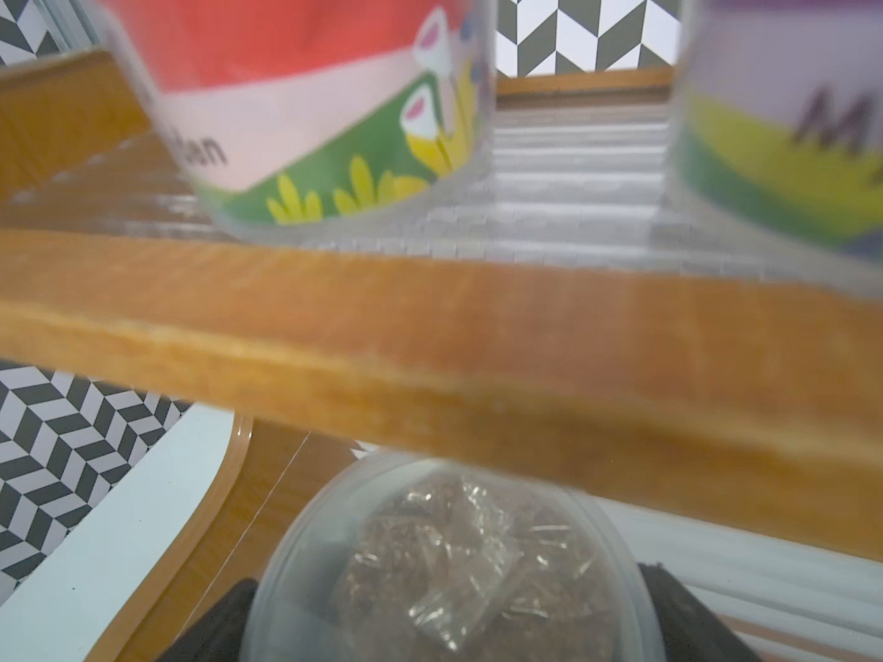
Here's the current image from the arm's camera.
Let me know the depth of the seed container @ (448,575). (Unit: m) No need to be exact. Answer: 0.08m.
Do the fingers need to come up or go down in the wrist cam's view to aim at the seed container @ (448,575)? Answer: Up.
